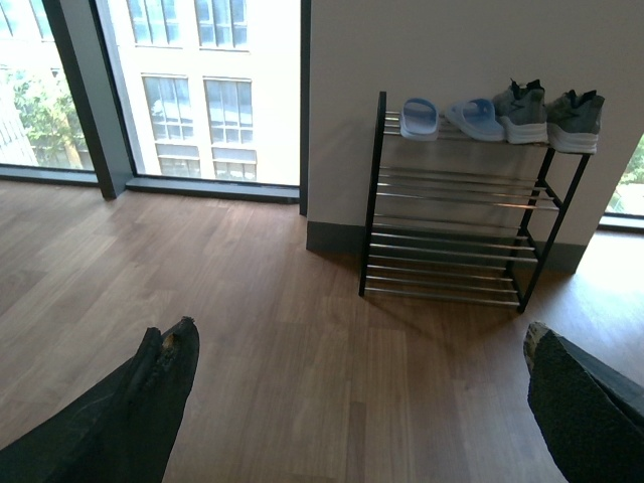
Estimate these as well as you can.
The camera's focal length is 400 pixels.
[request] Can you tell how far the sneaker seen at column 519, row 108 is from the camera? Answer in millimeters.
[reply] 832 millimetres
[request] Width across the sneaker seen at column 519, row 108, please. Answer in millimeters.
[reply] 97 millimetres
